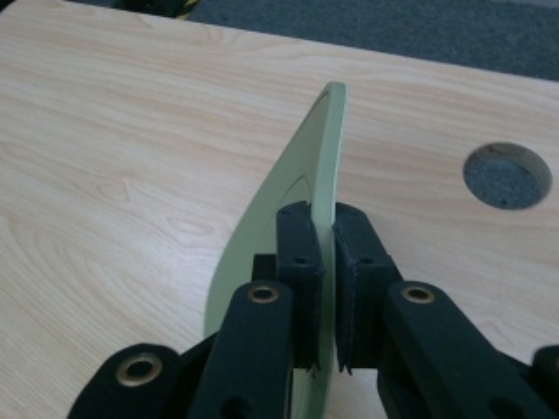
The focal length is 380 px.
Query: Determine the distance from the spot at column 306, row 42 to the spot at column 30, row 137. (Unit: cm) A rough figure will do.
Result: 25 centimetres
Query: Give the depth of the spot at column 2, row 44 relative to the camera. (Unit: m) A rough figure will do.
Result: 0.40 metres
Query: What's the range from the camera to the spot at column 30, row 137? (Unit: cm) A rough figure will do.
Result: 33 centimetres
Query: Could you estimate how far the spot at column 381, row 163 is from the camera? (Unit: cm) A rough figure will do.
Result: 25 centimetres
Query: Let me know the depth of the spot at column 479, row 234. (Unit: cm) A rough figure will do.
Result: 22 centimetres
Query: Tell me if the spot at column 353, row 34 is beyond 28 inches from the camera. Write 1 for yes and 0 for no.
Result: 1
